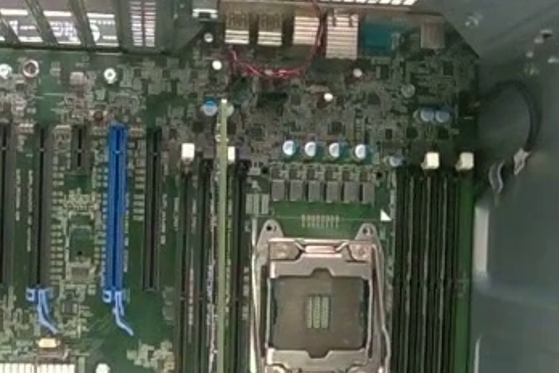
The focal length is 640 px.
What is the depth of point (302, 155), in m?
0.361
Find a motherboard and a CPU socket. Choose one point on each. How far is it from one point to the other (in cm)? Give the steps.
Motherboard: pixel (166, 240), depth ≈ 35.8 cm
CPU socket: pixel (318, 288), depth ≈ 36.1 cm
Difference in the image plane ≈ 9.1 cm
Depth difference = 36.1 - 35.8 = 0.3 cm
Total distance = √(difference in the image plane² + depth difference²) = √(9.1² + 0.3²) = 9.1 cm
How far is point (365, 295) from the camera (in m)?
0.363
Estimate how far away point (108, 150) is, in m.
0.354
